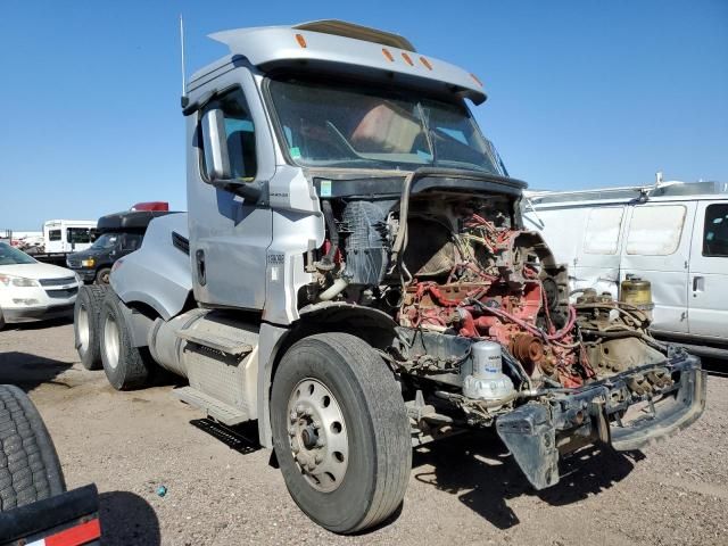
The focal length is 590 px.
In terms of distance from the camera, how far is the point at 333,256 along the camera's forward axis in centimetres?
370

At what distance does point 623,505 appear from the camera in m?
3.82

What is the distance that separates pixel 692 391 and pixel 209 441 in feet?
12.2

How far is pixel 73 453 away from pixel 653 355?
4474 millimetres

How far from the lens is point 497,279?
396 centimetres

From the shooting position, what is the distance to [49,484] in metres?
2.35

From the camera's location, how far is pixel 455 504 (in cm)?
385

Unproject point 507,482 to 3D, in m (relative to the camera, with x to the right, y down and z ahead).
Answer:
(1.02, 1.49, 4.18)

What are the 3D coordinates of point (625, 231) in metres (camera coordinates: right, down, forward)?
(3.94, -0.63, 8.86)

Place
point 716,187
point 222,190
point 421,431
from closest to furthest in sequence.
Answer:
point 421,431 → point 222,190 → point 716,187

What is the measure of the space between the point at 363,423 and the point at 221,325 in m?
2.02

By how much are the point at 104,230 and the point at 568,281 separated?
14.6 meters

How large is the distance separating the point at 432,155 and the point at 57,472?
3306mm

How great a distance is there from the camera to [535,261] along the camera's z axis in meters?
4.61

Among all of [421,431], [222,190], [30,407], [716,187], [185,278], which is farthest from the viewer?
[716,187]

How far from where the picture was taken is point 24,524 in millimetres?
1605

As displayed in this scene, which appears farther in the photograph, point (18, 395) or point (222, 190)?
point (222, 190)

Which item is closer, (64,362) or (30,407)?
(30,407)

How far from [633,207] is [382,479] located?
731 centimetres

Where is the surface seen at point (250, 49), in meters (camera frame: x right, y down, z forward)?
(-0.79, -1.55, 4.08)

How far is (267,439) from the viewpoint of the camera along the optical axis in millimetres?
3885

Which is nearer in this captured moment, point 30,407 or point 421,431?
point 30,407

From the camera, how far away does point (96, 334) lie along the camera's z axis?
7.26m
